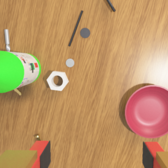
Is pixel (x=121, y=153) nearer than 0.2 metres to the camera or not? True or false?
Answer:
False.
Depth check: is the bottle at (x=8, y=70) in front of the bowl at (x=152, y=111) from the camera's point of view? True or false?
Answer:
True.
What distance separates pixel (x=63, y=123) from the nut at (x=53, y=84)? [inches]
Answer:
Straight line: 3.7 inches.
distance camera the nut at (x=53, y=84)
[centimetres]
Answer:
Maybe 41.7 centimetres.
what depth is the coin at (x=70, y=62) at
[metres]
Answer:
It's roughly 0.421 metres from the lens.
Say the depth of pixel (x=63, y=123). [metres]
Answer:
Approximately 0.441 metres.
